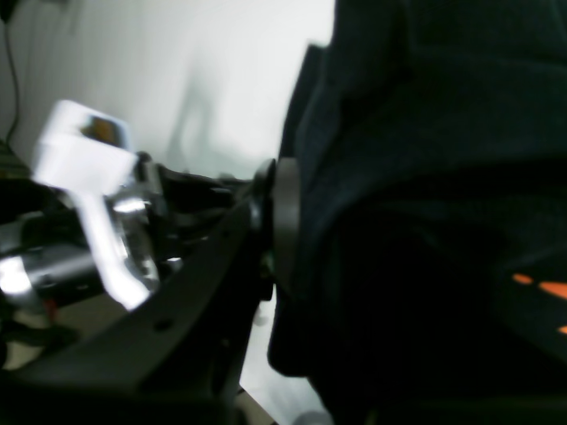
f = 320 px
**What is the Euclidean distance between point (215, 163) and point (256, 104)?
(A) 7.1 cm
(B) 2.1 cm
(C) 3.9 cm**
(A) 7.1 cm

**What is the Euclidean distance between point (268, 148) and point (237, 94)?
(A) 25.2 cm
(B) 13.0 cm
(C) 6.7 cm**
(C) 6.7 cm

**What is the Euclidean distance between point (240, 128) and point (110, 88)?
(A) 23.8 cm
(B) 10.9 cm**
(A) 23.8 cm

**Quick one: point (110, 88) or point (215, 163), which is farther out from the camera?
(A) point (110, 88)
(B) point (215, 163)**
(A) point (110, 88)

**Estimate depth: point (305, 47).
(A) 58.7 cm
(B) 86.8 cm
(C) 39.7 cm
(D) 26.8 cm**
(D) 26.8 cm

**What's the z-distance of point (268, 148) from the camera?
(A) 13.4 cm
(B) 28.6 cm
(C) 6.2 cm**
(B) 28.6 cm

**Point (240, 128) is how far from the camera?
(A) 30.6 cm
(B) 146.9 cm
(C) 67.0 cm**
(A) 30.6 cm

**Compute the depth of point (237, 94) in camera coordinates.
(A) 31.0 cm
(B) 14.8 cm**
(A) 31.0 cm

